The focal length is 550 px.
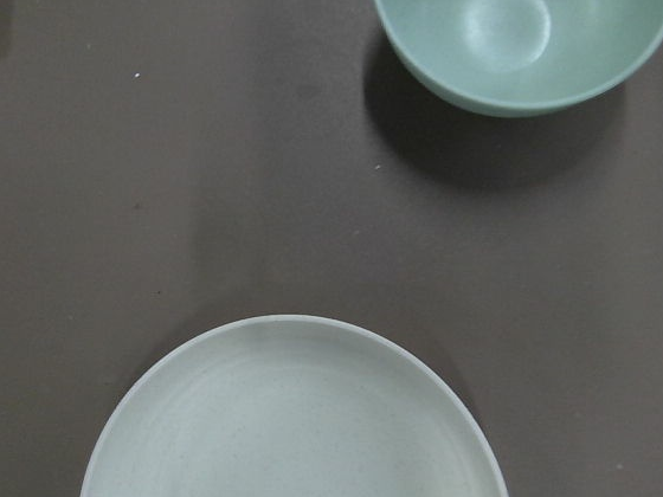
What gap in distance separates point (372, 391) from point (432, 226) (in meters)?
0.079

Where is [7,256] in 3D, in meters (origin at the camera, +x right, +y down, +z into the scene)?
(-0.158, 0.004, 0.269)

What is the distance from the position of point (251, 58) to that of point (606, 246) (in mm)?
189

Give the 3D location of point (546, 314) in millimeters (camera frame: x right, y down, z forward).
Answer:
(95, 29, 241)

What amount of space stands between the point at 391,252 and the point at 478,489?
10.7 cm

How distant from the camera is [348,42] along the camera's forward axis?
0.267 m

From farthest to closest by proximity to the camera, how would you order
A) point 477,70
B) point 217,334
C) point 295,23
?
1. point 295,23
2. point 477,70
3. point 217,334

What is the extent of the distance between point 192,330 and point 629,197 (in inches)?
8.21

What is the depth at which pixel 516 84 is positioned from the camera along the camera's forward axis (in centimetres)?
24.6

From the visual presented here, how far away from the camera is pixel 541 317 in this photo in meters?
0.241

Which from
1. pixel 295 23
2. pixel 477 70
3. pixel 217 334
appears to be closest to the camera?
pixel 217 334

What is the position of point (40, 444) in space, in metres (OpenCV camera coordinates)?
(-0.135, 0.091, 0.255)

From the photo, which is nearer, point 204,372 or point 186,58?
point 204,372

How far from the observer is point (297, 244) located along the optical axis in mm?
256

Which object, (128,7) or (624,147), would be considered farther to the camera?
(128,7)

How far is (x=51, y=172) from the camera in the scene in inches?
10.76

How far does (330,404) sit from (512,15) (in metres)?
0.200

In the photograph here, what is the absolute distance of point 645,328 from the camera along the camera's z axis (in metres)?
0.236

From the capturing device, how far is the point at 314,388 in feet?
0.799

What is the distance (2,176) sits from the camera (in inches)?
10.84

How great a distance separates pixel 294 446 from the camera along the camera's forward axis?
24.3cm

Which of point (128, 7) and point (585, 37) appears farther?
point (128, 7)

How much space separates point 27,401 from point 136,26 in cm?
19.1
